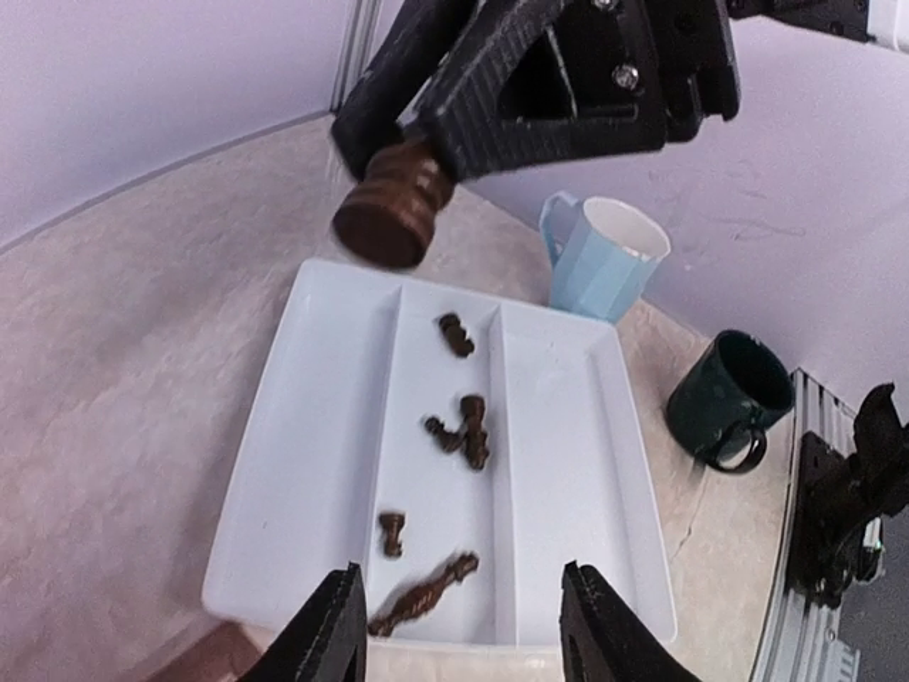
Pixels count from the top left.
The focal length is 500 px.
The axial distance from the jaws to the white tray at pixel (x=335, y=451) is 7 inches.
Seen from the wrist camera, the white tray is offset from the fingertips by 3 inches left.
